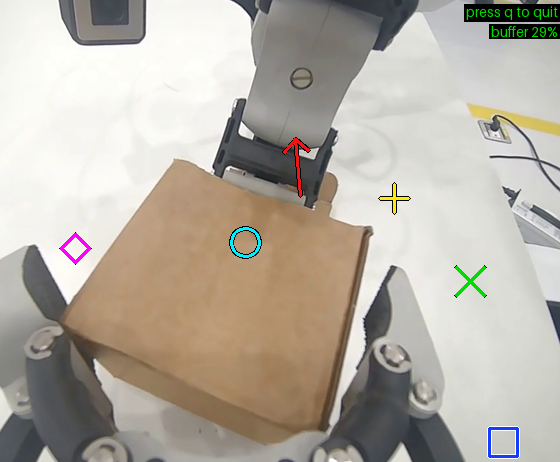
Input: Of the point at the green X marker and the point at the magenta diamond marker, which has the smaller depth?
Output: the point at the magenta diamond marker
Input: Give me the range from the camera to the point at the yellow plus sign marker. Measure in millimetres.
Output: 260 millimetres
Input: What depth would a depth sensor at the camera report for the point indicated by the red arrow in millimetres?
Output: 143 millimetres
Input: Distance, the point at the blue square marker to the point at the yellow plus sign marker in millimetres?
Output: 166 millimetres
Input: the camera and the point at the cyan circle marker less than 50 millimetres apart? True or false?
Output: false
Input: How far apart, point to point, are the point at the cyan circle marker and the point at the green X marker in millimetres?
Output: 179 millimetres
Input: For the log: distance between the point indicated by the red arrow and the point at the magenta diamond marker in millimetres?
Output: 146 millimetres
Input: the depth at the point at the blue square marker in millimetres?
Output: 167 millimetres
